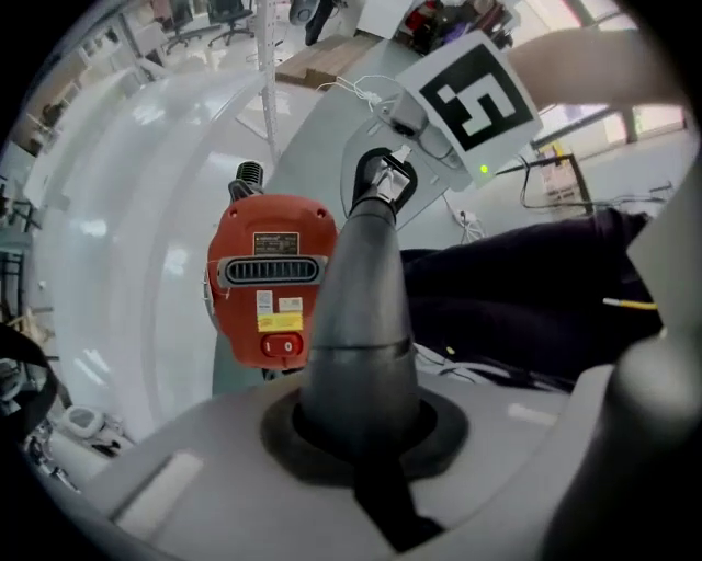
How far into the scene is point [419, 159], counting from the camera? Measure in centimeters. 12.2 cm
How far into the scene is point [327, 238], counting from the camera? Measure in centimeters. 22.4 cm
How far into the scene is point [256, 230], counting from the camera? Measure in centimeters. 19.3 cm
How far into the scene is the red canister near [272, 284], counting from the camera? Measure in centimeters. 16.7 cm
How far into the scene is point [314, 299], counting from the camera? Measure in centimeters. 22.2 cm
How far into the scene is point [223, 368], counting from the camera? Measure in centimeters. 52.8 cm
